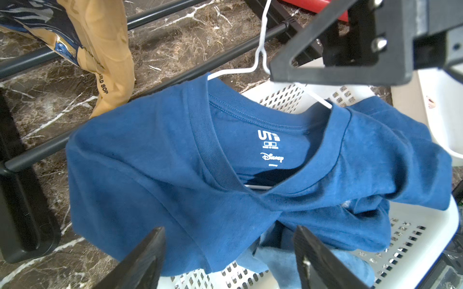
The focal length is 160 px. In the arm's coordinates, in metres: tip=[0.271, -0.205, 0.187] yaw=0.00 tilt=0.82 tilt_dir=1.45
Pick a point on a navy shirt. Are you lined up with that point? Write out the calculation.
Navy shirt: at (150, 162)
Spot straight below the gripper: (221, 224)
Offset right in the image ≈ -0.068 m
Offset up in the image ≈ 0.050 m
Image right, in the arm's axes = (cos(yaw), sin(yaw)) = (cos(0.00), sin(0.00)) = (1.000, 0.000)
Image up, in the arm's axes = (-sin(yaw), cos(yaw)) = (0.000, 1.000)
Move = offset right * image right + offset up * image up = -0.068 * (1.000, 0.000) + 0.050 * (0.000, 1.000) = (-0.068, 0.050) m
Target = tip + move = (0.271, -0.205) + (-0.068, 0.050) = (0.203, -0.155) m
Length of the move = sqrt((-0.068)^2 + 0.050^2) = 0.084 m
Lined up (within 0.02 m)? 0.084 >= 0.02, so no
